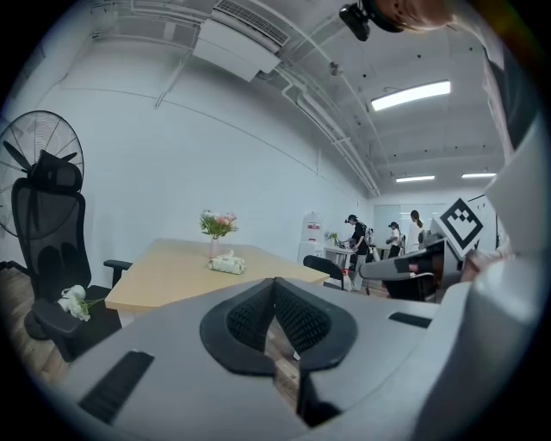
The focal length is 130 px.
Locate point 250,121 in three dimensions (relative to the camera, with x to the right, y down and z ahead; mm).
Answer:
(-333, -1307, 1514)

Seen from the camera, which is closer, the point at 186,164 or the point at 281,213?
the point at 186,164

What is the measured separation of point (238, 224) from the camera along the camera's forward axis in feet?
4.725

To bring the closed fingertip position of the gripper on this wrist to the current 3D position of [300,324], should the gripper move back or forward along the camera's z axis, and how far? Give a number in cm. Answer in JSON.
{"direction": "back", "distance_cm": 3.9}

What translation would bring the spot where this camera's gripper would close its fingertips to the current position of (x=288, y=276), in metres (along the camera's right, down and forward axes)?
(0.067, 0.258, 0.538)

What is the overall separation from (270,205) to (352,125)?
3.169 m

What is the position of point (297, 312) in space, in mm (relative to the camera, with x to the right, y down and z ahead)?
(15, 63, 75)

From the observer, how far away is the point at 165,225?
978 mm

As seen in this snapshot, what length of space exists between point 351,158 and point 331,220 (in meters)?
1.555

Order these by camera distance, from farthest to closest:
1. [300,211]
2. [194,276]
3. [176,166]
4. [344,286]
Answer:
1. [300,211]
2. [344,286]
3. [176,166]
4. [194,276]

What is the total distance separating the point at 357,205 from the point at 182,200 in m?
4.735

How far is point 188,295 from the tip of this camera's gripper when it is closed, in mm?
396

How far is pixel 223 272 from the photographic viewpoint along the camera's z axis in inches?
22.61

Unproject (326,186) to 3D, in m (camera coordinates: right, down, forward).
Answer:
(1.129, -0.684, 2.663)

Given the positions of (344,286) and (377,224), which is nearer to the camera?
(344,286)

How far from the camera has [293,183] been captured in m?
2.011

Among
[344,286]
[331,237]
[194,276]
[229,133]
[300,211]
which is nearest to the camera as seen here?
[194,276]

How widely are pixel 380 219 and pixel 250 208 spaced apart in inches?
207.47

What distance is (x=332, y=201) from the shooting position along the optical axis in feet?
9.309

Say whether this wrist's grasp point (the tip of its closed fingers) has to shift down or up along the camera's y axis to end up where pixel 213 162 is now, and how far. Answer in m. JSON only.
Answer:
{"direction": "up", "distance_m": 0.648}

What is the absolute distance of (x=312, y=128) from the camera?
240.1 centimetres

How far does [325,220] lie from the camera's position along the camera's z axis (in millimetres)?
2615

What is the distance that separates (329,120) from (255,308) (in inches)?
98.73

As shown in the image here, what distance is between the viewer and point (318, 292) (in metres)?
0.081

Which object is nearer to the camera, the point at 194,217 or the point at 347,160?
the point at 194,217

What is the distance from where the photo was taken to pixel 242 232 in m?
1.472

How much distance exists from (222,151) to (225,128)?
0.307 meters
